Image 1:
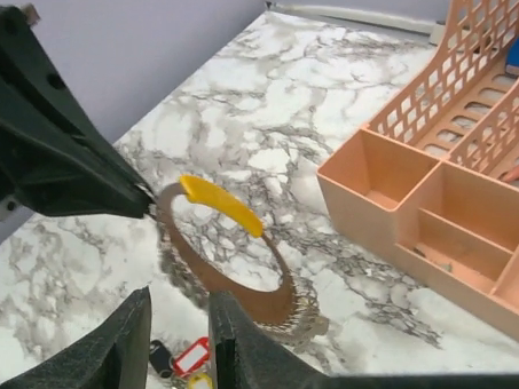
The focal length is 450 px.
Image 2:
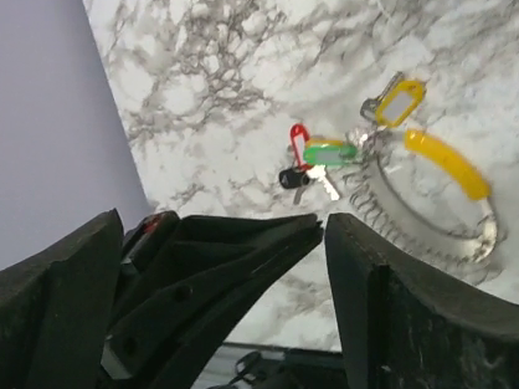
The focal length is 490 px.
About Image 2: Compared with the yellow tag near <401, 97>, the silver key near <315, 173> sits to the left in the photo.
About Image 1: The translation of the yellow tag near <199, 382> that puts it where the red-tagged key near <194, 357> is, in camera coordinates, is 6 millimeters left, 19 millimeters up and 18 millimeters forward.
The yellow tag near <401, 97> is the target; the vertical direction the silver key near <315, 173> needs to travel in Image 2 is up.
